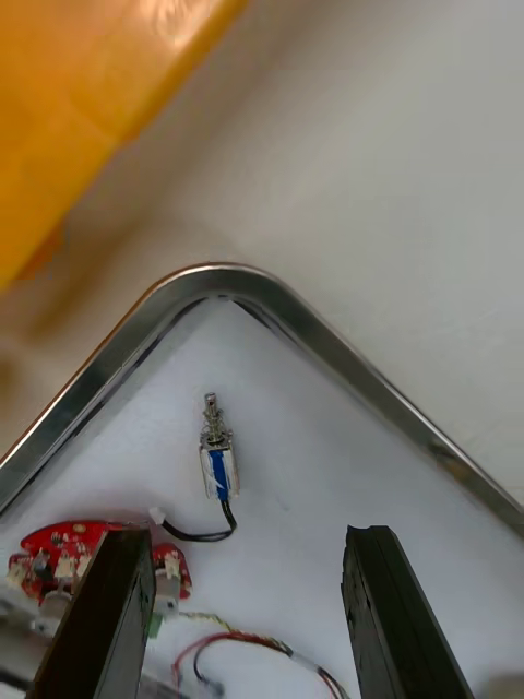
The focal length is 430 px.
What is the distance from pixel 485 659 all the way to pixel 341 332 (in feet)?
0.84

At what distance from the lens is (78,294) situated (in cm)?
18.3

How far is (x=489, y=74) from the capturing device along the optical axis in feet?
0.54

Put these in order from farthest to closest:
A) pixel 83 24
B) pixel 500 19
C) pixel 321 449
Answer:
1. pixel 321 449
2. pixel 500 19
3. pixel 83 24

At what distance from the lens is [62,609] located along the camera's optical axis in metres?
0.22

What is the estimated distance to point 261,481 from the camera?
221 mm

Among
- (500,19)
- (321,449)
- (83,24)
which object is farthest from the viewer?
(321,449)

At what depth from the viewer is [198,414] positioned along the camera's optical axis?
205mm

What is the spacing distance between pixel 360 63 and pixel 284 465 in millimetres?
180

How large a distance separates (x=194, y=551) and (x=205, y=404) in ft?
0.30

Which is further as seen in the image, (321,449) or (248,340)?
(321,449)

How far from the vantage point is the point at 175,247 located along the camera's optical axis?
180 millimetres

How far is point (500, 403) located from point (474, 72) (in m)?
0.15

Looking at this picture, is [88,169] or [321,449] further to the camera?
[321,449]

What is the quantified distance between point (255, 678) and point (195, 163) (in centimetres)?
31.3

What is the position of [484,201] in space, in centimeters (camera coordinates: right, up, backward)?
(9.9, 5.9, -18.2)

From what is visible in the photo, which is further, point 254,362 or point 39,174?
point 254,362

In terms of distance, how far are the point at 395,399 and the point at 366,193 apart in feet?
0.28

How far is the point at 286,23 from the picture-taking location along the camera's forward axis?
0.15 m

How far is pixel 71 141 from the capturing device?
0.341 ft

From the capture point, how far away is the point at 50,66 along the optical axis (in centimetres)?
9.9

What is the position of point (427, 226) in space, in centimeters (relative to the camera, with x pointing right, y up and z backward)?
(7.6, 4.8, -18.4)

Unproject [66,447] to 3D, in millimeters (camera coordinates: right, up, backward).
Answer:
(-90, -52, -206)
